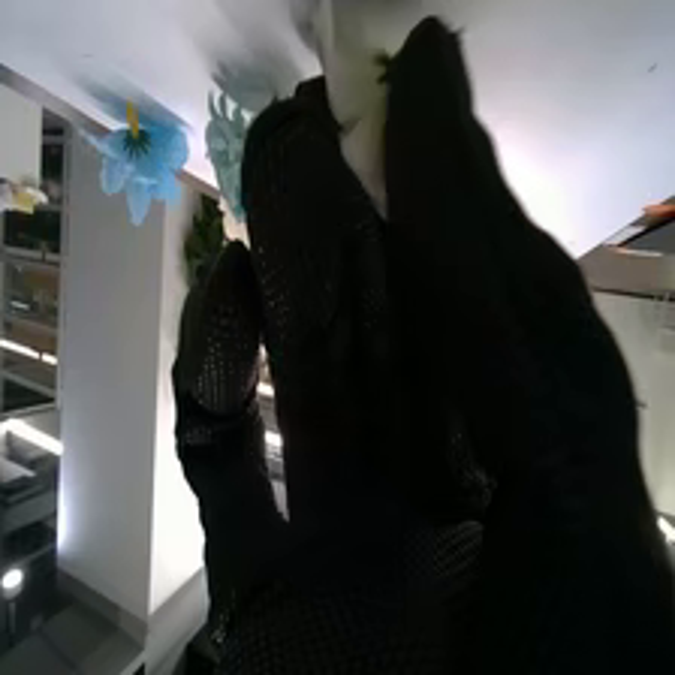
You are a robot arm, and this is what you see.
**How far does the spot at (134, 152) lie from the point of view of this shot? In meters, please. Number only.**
0.173

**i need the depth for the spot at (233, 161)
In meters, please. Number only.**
0.125

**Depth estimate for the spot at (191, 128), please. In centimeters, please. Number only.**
17.7

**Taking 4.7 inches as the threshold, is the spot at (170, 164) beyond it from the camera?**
yes

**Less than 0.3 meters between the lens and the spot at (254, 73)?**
yes

